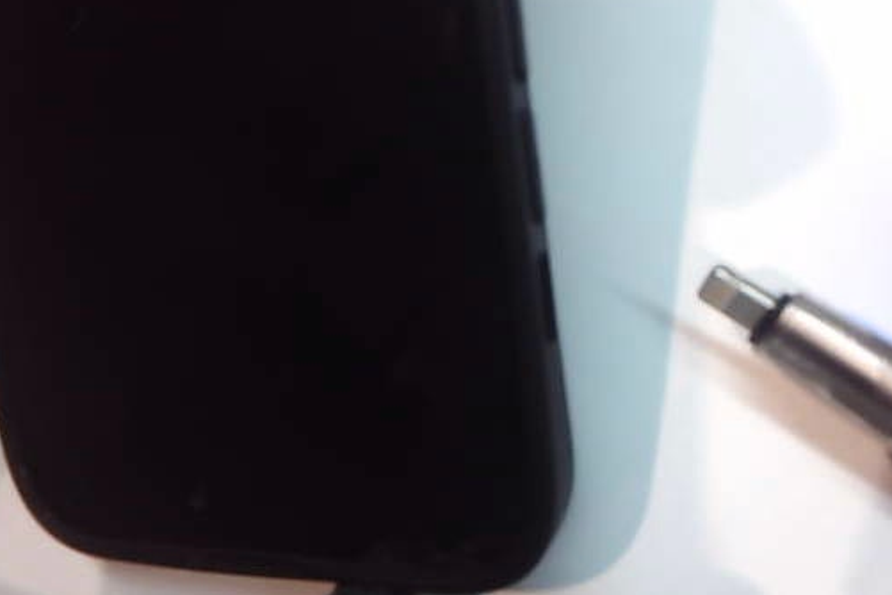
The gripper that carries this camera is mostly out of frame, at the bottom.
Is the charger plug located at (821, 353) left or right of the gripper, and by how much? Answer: right 46 mm
